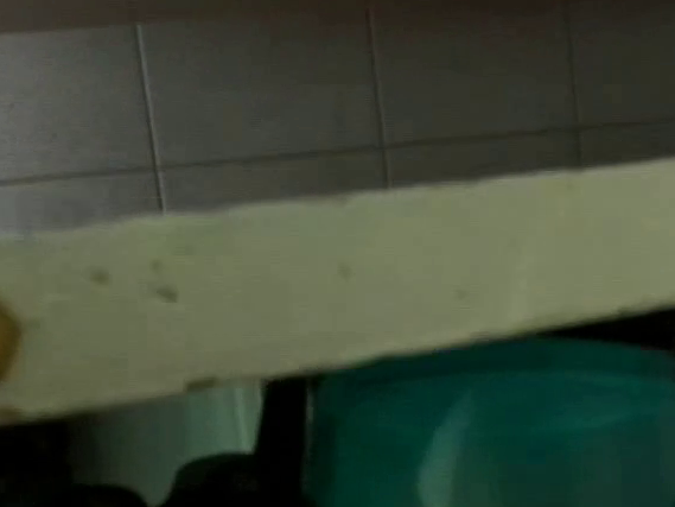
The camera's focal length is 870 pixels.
**Say the depth of the teal container at column 508, row 464.
1: 137 mm
2: 79 mm
3: 45 mm**
1

**Tell me which of the point at column 376, row 334 and the point at column 386, row 152 sits nearer to the lens.
1: the point at column 376, row 334
2: the point at column 386, row 152**
1

**What is the depth value of the point at column 317, row 80?
1: 401 mm
2: 864 mm**
1

**Does the point at column 224, row 120 lie beyond 290 mm of the camera?
1: No
2: Yes**
2

**In the actual world, the point at column 376, row 334 is how far from the teal container at column 508, row 464?
1: 40 mm
2: 25 mm
3: 64 mm**
1

